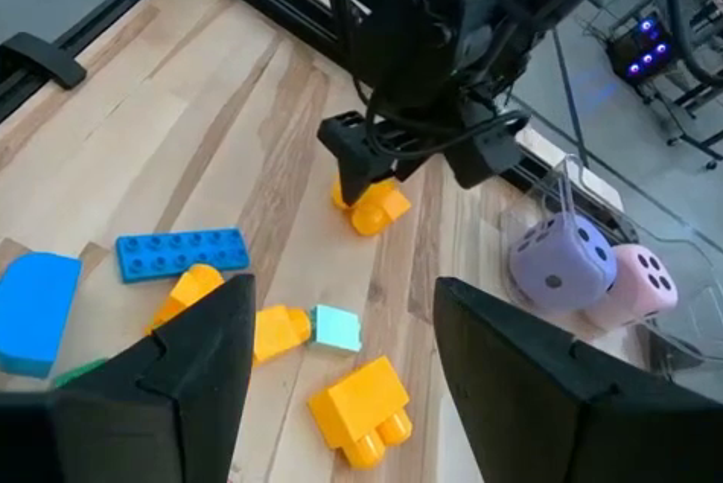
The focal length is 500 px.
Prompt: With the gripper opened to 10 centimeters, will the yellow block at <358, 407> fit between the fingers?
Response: yes

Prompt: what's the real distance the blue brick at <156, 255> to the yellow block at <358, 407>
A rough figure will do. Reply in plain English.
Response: The estimated distance from the yellow block at <358, 407> to the blue brick at <156, 255> is 18 centimeters.

